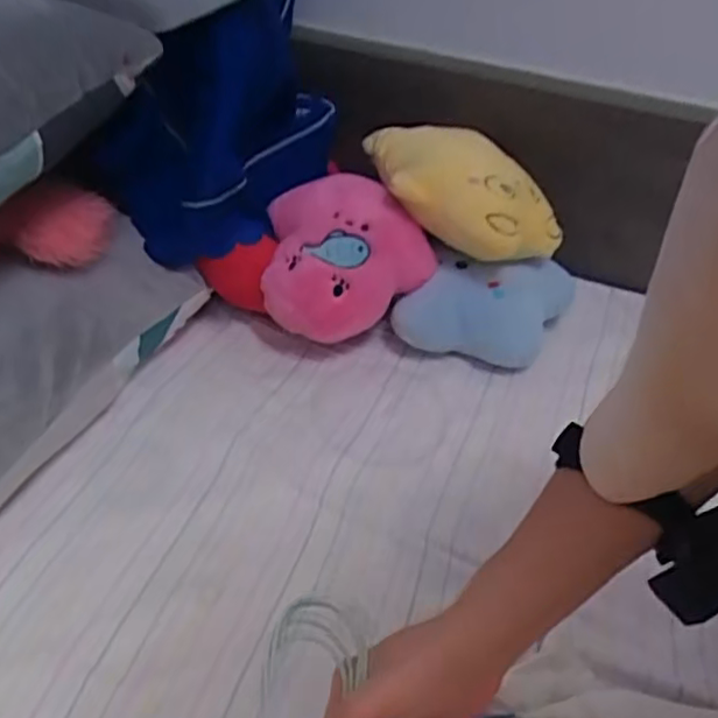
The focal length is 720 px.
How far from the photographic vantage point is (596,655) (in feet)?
1.750

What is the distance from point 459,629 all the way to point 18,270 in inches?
18.55

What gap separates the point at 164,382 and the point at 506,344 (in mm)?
365

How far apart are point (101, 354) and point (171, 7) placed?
0.424 metres

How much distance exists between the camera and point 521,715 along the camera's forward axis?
464mm

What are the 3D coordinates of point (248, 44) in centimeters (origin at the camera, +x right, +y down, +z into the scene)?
(-10.4, -29.8, 68.7)

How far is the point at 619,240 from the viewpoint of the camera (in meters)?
0.869

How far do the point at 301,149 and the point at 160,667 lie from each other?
0.588 metres

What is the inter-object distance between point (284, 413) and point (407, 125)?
33.5 centimetres

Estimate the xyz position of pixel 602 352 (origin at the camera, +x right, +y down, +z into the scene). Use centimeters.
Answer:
(27.6, -0.7, 82.3)

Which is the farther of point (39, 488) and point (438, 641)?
point (39, 488)

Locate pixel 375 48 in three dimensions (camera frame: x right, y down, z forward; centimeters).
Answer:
(2.2, -39.6, 92.4)

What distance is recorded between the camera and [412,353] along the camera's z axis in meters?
0.801

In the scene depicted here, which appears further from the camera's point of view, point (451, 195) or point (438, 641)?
point (451, 195)

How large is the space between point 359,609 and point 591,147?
1.776ft

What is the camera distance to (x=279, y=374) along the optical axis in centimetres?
77.1

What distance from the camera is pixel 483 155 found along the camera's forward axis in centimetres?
75.8

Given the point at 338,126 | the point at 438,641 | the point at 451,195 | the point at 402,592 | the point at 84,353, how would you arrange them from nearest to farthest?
1. the point at 438,641
2. the point at 402,592
3. the point at 84,353
4. the point at 451,195
5. the point at 338,126

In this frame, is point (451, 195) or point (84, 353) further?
point (451, 195)

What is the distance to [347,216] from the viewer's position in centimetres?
74.8

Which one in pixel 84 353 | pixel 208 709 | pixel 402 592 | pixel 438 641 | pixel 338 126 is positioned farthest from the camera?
pixel 338 126

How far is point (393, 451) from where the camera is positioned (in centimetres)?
68.9

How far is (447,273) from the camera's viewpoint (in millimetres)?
779
